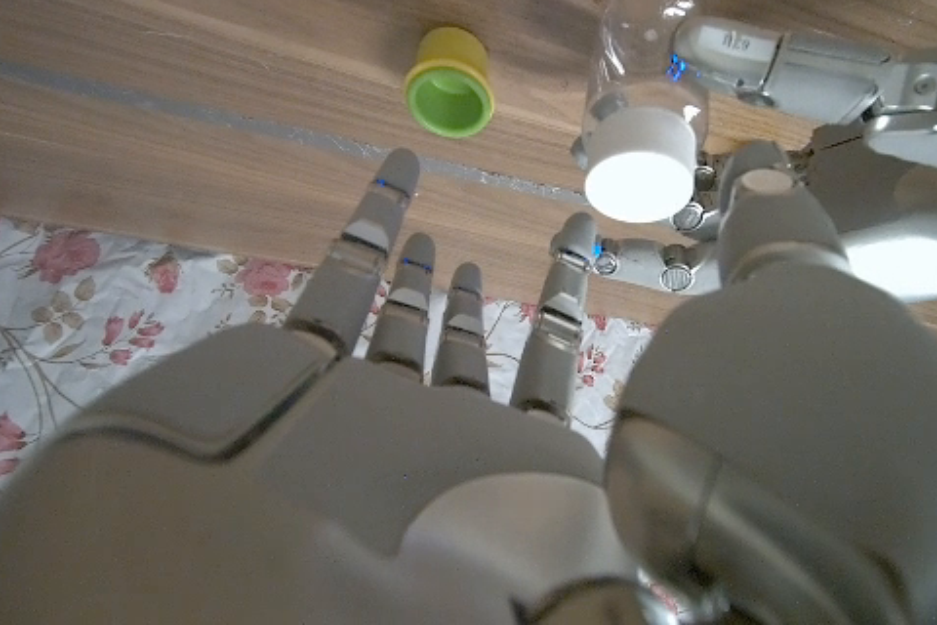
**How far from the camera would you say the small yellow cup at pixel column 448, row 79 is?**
25.5 centimeters from the camera.

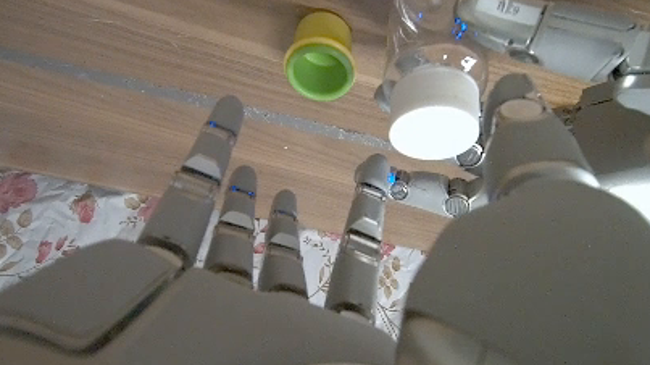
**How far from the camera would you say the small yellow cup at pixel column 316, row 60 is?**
26.6 centimeters from the camera.

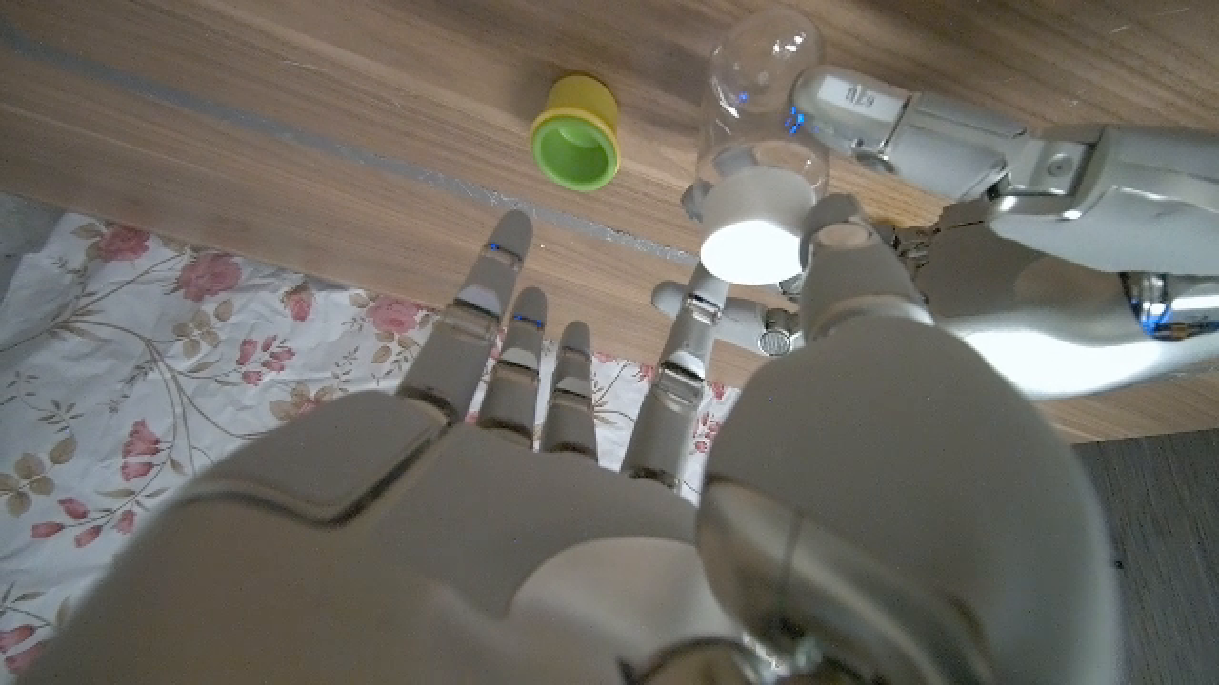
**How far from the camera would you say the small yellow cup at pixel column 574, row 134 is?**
25.0 centimeters from the camera.

